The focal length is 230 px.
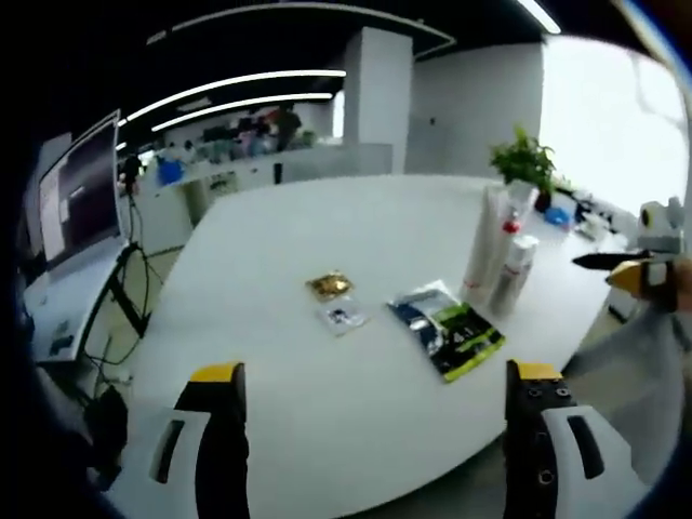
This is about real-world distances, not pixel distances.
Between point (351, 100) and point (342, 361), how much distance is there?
2.958 meters

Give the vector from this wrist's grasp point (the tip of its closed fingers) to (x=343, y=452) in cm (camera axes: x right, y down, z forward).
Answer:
(-2.0, 12.1, 3.5)

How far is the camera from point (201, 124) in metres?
3.215

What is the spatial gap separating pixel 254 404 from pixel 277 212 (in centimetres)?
59.6

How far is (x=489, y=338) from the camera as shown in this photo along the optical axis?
27.1 centimetres

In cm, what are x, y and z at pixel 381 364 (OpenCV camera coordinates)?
(1.6, 11.4, 24.9)

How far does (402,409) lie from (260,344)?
0.192 meters

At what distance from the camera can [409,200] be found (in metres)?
0.790

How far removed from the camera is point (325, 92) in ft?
12.425

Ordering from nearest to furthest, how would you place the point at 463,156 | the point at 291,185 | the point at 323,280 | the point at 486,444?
1. the point at 486,444
2. the point at 323,280
3. the point at 291,185
4. the point at 463,156

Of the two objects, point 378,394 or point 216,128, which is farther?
point 216,128

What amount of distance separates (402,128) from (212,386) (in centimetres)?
308.5

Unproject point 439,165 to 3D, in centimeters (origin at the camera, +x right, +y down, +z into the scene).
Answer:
(100.5, -140.5, 288.7)

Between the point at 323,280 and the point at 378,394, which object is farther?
the point at 323,280

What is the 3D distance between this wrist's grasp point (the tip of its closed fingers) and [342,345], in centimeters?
15.8

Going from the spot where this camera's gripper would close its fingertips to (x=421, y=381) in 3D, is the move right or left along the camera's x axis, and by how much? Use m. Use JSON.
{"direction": "right", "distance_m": 0.062}

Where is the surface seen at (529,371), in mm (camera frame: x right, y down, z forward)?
(73, 47, 76)

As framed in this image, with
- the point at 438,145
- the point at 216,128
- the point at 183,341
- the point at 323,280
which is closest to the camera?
the point at 183,341

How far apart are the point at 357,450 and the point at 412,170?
368.4 centimetres

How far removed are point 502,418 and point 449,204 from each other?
28.69 inches

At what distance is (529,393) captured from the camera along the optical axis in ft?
0.208

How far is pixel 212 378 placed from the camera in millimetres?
74

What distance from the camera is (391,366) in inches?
9.75

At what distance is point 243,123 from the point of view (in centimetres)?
356.2

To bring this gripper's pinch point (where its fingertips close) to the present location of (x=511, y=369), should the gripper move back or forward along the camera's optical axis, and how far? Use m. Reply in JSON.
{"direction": "back", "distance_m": 0.036}

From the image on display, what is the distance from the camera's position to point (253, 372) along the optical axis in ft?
0.742

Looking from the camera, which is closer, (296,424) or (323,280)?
(296,424)
